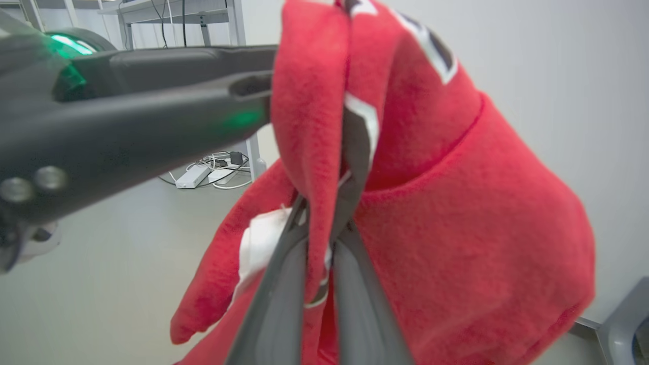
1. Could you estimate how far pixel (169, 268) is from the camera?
I'd say 73.7 cm.
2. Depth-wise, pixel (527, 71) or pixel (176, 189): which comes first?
Should be pixel (527, 71).
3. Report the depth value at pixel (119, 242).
Roughly 83.6 cm.
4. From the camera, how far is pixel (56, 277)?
The depth is 70.2 cm.
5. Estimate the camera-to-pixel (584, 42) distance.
34.2 cm or so.
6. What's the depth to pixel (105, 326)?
Pixel (105, 326) sits about 57.9 cm away.
